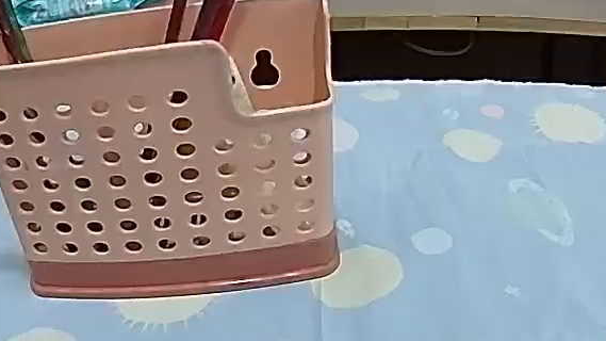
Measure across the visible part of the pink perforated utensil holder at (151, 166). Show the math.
Physical size ≈ 15.9 cm
Opposite edges: (143, 9), (166, 296)
Size in pixels = √((166 − 143)² + (296 − 9)²) = 288 px
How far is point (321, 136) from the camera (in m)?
0.323
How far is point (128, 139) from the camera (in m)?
0.307
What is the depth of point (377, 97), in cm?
52.8
